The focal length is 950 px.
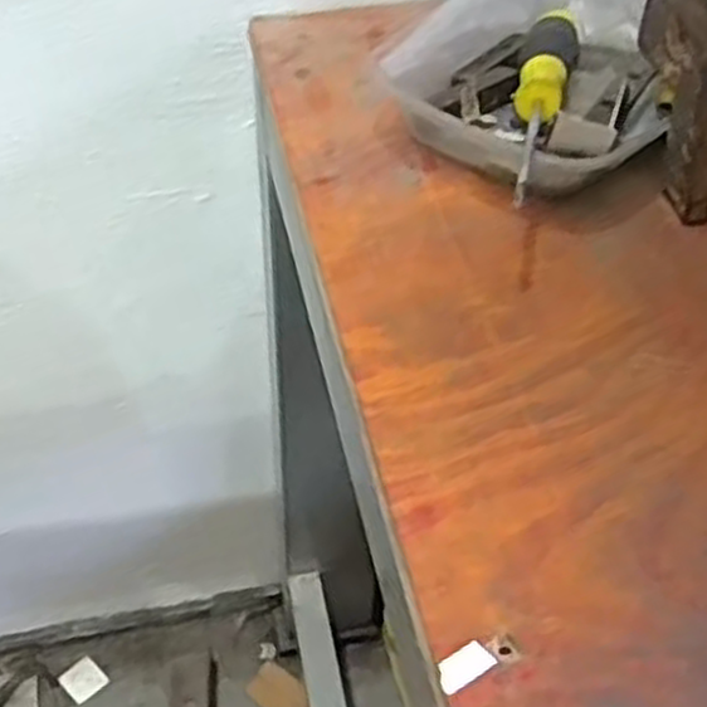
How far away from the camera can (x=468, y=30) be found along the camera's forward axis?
508mm

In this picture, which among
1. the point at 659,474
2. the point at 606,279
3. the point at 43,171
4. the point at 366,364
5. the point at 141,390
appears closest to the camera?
the point at 659,474

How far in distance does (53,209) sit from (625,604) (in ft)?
1.611

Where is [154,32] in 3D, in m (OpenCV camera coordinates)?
(-0.125, -0.199, 0.597)

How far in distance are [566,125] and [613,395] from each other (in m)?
0.144

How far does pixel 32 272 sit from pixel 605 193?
421mm

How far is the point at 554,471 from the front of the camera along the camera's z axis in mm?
360

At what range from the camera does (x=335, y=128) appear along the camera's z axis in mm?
521

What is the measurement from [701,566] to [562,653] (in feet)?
0.197

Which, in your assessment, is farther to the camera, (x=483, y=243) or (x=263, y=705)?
(x=263, y=705)

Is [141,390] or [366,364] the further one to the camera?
[141,390]

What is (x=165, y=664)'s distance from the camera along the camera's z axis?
42.18 inches

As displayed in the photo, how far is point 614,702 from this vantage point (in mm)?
297

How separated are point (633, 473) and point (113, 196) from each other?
0.440 meters

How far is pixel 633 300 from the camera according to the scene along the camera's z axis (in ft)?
1.402

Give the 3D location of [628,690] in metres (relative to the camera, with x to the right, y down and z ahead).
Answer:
(0.086, 0.106, 0.301)

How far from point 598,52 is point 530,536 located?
326mm

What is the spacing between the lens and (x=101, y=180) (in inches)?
25.83

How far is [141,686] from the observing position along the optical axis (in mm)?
1054

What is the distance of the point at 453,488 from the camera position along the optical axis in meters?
0.355

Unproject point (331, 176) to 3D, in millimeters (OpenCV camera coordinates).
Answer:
(-12, -88, 487)

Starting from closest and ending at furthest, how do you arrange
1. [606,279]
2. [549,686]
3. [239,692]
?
[549,686] → [606,279] → [239,692]
